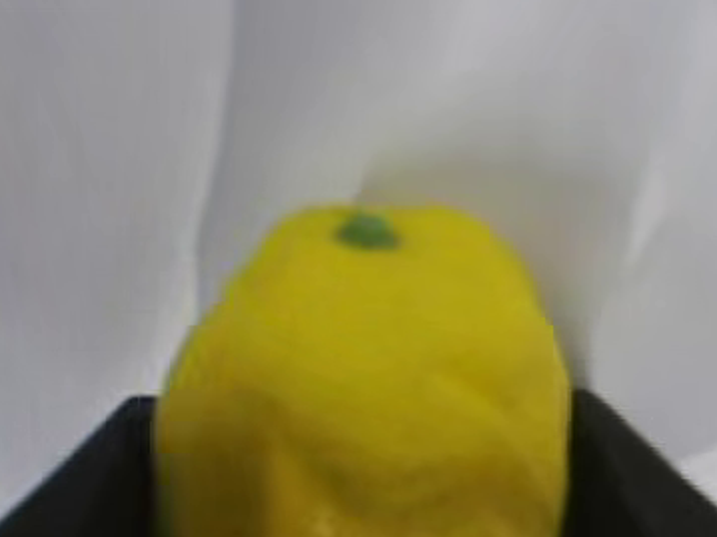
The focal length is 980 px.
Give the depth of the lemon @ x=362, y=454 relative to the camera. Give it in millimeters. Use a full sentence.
The distance from the camera to the lemon @ x=362, y=454 is 96 millimetres.

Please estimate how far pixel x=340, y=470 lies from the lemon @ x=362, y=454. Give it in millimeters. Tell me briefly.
distance from pixel x=340, y=470 to the lemon @ x=362, y=454 is roughly 3 millimetres

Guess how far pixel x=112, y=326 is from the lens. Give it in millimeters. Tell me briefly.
The picture puts pixel x=112, y=326 at a depth of 149 millimetres.

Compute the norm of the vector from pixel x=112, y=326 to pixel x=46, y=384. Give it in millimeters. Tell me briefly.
The Euclidean distance from pixel x=112, y=326 to pixel x=46, y=384 measures 18 millimetres.

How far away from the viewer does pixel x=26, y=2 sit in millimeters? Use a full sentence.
The estimated depth of pixel x=26, y=2 from the camera is 132 millimetres.

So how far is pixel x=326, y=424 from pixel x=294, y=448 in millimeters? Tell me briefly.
Going straight from pixel x=326, y=424 to pixel x=294, y=448 covers 4 millimetres.

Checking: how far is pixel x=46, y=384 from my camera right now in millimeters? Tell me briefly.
The range from the camera to pixel x=46, y=384 is 158 millimetres.

